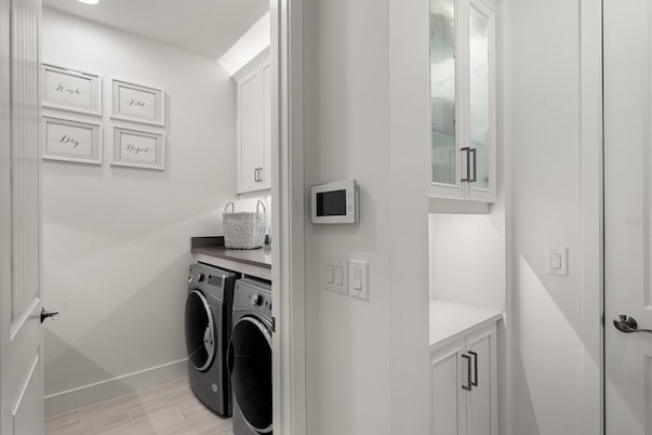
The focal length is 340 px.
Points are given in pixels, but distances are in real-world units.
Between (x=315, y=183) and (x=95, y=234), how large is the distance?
1913mm

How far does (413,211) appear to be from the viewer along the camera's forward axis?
3.22ft

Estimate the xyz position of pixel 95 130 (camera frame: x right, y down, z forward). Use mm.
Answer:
(-1571, -592, 2270)

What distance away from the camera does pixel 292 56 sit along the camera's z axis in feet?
3.68

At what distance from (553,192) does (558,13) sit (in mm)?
786

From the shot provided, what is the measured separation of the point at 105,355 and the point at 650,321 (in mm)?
2963

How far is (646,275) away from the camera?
1288 mm

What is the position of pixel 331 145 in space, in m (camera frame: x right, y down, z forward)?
(0.02, -0.24, 1.12)

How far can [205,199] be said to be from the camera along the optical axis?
2778 millimetres

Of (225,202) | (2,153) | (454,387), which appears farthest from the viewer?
(225,202)

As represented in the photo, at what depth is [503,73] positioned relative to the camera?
166 cm

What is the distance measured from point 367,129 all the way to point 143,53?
2314 millimetres

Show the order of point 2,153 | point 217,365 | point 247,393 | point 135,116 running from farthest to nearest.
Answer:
point 135,116 → point 217,365 → point 247,393 → point 2,153

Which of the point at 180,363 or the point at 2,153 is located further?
the point at 180,363

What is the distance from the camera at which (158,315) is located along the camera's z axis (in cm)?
251

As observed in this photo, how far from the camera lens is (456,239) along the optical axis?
1.78m

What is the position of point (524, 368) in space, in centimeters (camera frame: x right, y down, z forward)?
(94, 71, 160)

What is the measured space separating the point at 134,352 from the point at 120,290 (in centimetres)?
46

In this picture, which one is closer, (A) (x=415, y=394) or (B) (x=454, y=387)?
(A) (x=415, y=394)

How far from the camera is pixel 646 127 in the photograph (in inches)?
50.6

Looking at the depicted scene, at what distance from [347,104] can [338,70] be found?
12 centimetres

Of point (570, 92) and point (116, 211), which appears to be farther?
point (116, 211)

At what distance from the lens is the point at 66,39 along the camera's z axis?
2.19 metres
